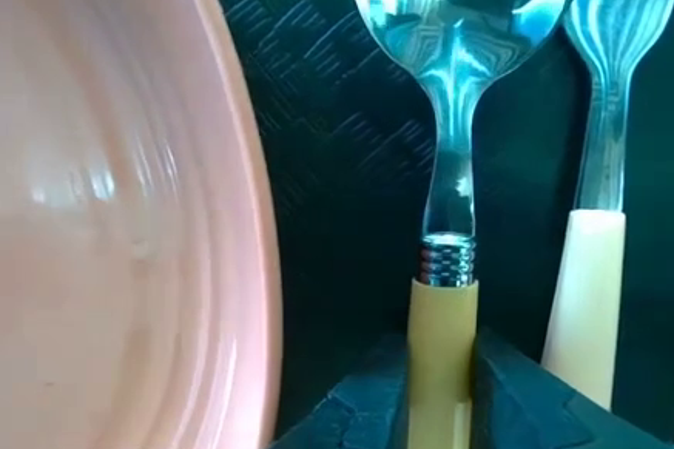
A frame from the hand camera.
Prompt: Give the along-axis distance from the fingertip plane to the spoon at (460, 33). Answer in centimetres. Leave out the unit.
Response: 0.6

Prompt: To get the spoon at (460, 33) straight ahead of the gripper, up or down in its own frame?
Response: up

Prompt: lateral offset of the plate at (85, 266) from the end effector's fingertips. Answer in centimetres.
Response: left 7.9

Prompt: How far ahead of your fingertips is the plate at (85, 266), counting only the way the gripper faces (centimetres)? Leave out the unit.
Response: 0.8

